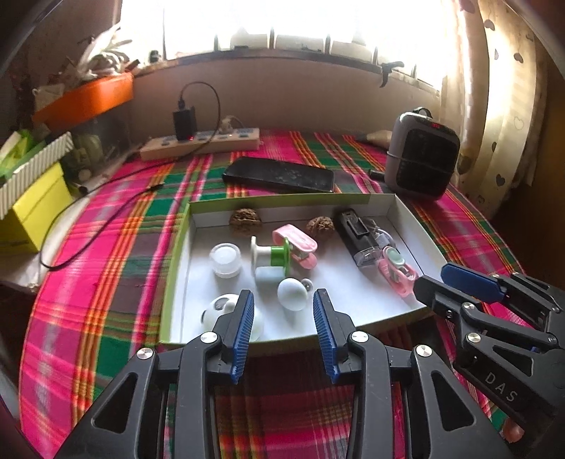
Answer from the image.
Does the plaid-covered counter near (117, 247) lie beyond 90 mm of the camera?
Yes
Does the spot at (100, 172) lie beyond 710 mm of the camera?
No
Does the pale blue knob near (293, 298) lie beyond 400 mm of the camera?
No
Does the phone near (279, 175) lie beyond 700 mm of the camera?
No
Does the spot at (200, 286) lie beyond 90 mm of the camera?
Yes
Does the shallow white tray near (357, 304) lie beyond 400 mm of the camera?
No
